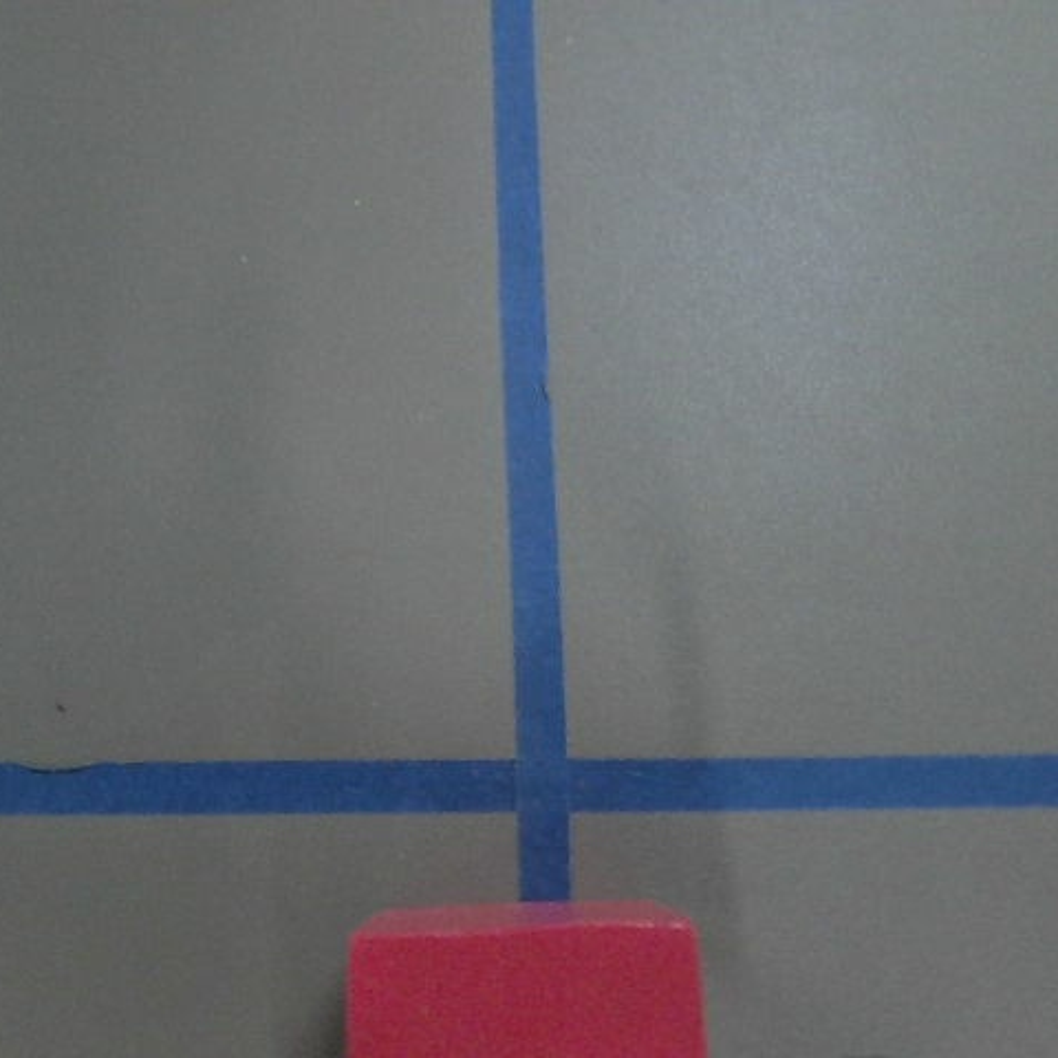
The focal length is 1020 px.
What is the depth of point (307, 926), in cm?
19.3
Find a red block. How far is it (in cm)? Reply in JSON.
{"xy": [490, 979], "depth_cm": 14.3}
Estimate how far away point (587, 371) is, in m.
0.221
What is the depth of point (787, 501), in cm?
21.3
